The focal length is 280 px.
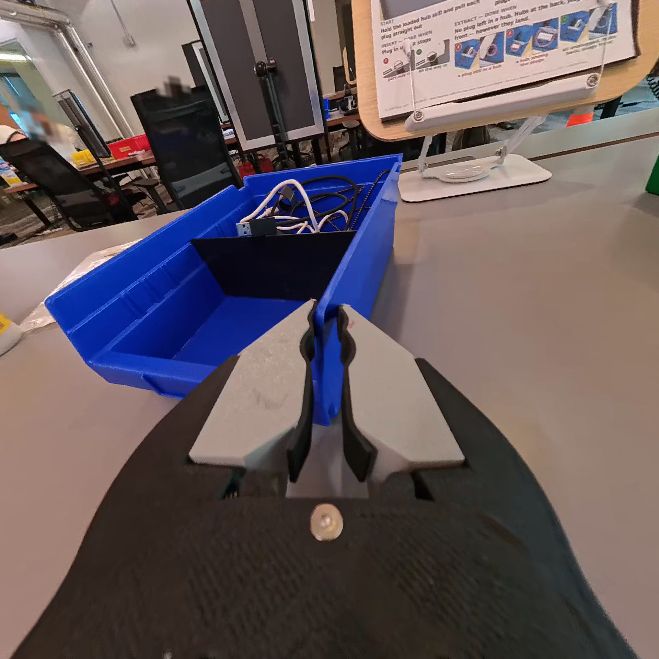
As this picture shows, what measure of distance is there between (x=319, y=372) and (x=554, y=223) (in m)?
0.365

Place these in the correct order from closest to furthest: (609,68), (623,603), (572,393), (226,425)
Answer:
(226,425), (623,603), (572,393), (609,68)

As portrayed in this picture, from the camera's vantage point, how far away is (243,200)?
367 millimetres

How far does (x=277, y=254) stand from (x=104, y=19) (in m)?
7.891

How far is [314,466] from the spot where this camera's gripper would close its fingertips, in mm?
107

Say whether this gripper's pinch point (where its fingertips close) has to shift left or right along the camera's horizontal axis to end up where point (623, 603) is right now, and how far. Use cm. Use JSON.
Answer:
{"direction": "right", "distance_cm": 12.1}

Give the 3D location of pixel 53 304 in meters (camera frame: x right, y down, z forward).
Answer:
(-0.195, -0.018, 0.195)

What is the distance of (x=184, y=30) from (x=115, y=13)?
1.115 meters

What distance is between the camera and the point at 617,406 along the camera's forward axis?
16.9cm

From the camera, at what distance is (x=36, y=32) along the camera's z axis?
4570 mm

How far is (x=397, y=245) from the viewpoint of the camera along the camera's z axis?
0.367 meters

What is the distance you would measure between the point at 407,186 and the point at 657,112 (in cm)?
53.7

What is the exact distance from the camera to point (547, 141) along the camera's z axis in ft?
1.813

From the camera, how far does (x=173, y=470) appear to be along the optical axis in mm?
62

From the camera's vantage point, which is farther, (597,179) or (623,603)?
(597,179)

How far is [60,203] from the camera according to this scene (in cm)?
224.4

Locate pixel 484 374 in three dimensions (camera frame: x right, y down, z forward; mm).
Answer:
(113, 33, 203)

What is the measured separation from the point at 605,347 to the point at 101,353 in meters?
0.377

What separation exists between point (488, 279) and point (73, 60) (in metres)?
8.245

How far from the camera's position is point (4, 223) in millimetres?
4899

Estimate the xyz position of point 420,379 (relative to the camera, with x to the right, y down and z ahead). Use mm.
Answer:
(28, 16, 86)

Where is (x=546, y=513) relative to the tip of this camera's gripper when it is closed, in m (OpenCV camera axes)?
(0.043, 0.051, -0.098)

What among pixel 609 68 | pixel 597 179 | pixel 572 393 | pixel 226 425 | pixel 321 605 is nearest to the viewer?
pixel 321 605

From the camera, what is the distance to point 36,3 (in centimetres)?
438.2

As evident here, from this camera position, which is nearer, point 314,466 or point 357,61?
point 314,466

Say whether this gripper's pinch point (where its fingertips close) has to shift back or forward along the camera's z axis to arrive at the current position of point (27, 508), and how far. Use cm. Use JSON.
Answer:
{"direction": "forward", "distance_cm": 4.3}

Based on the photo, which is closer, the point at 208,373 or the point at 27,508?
the point at 208,373
